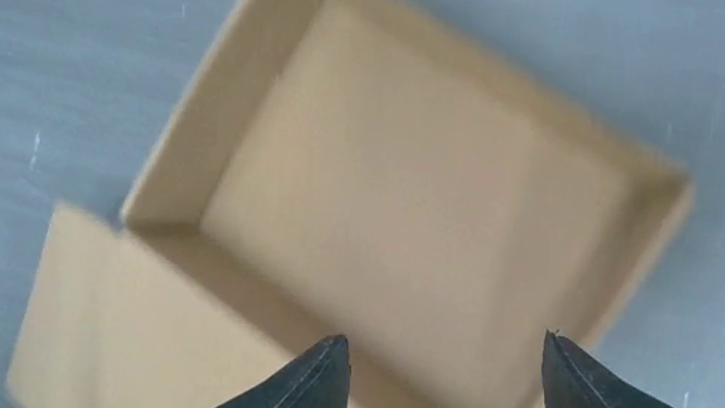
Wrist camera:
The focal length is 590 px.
1. The box @ <356, 177> — left of the gripper or not?
yes
2. Project the fingertip-to-box @ <356, 177> vector onto the approach axis: how long is it?
20.3 centimeters
